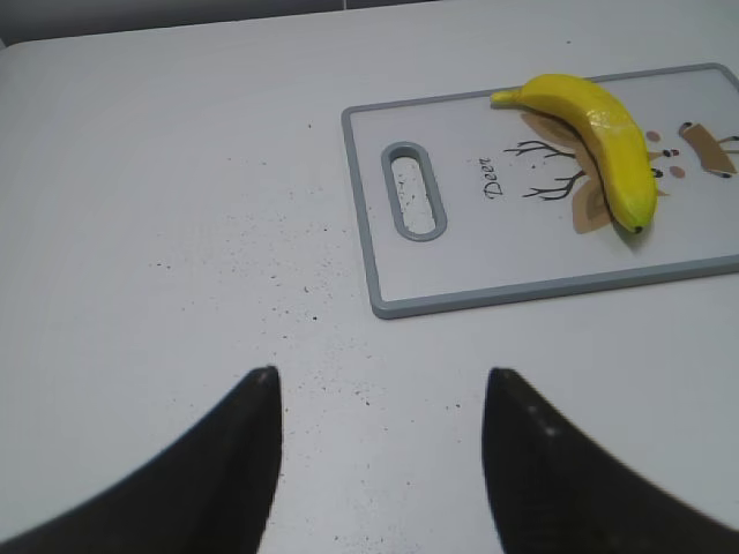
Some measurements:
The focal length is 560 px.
farther target (the point at (380, 202), the point at (546, 537)): the point at (380, 202)
the point at (445, 451) depth beyond the point at (527, 479): 9.4in
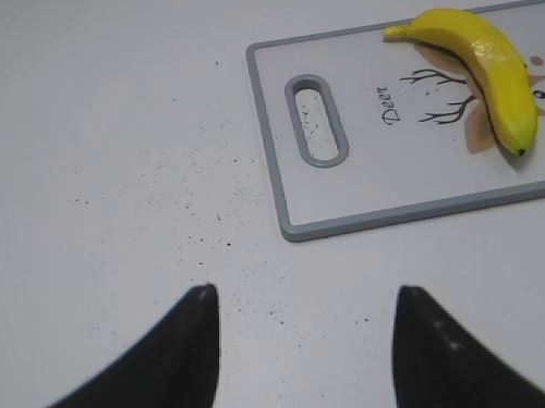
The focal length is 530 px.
farther target (the point at (219, 114), the point at (101, 344)): the point at (219, 114)
